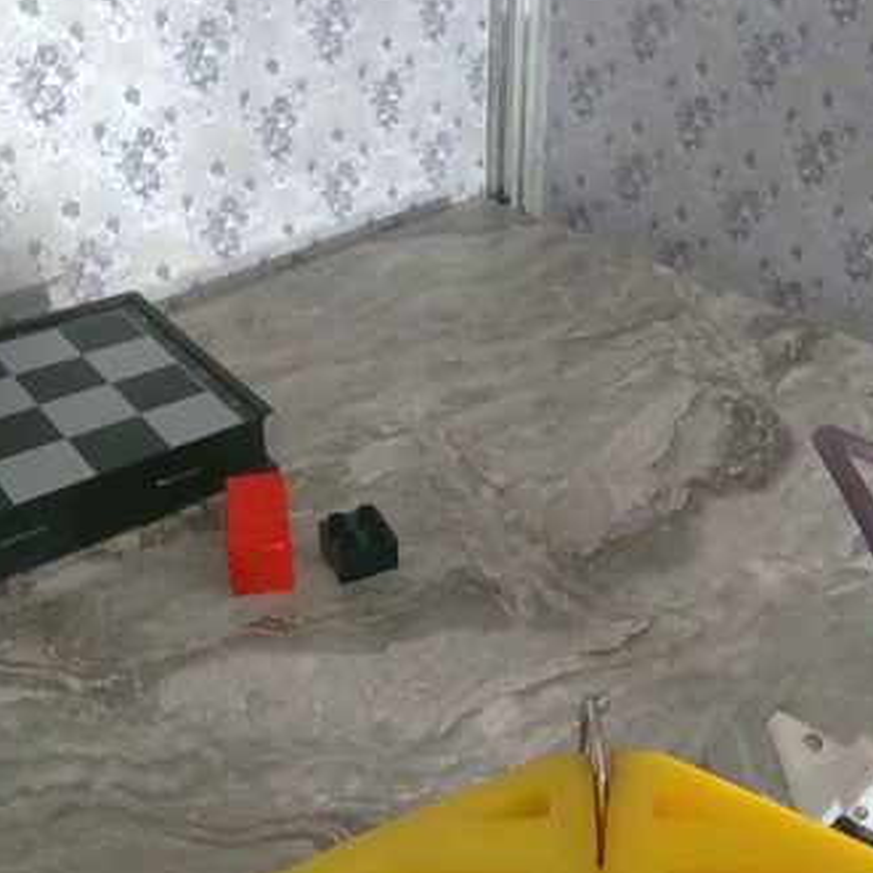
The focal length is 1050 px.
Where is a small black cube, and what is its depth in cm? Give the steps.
Position in the image: (359, 542)
Edges: (322, 555), (392, 531)
Span in the image = √((392 - 322)² + (555 - 531)²) = 74 px
True span ≈ 3.7 cm
Depth = focal length · true span / span in the image = 1050 · 3.7 / 74 = 52.5 cm
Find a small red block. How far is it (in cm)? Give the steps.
Position in the image: (258, 518)
Edges: (253, 476), (264, 593)
Span in the image = √((264 - 253)² + (593 - 476)²) = 118 px
True span ≈ 6.2 cm
Depth = focal length · true span / span in the image = 1050 · 6.2 / 118 = 55.2 cm
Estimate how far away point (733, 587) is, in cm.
54.2
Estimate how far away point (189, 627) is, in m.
0.492
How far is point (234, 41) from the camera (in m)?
0.745
